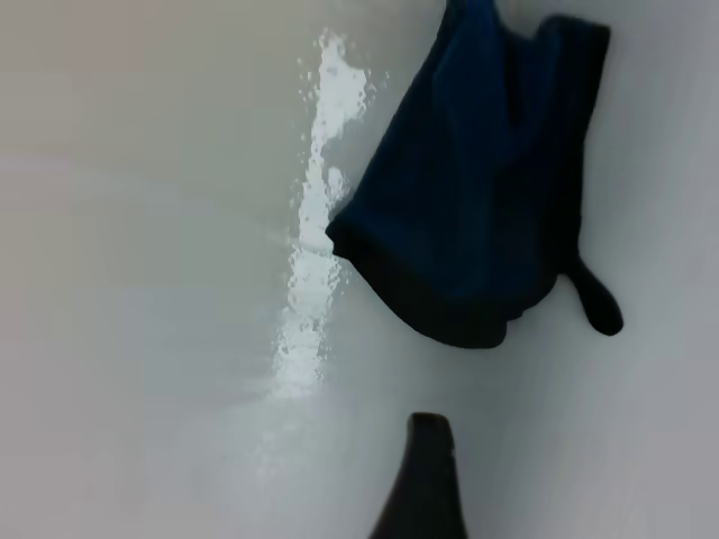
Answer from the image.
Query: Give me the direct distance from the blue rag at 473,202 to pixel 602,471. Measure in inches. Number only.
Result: 6.1
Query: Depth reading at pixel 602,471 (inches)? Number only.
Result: 13.2
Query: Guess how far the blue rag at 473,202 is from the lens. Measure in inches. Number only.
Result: 10.9
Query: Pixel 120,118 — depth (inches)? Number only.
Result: 10.9
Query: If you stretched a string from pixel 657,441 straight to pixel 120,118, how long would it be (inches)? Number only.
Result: 11.2
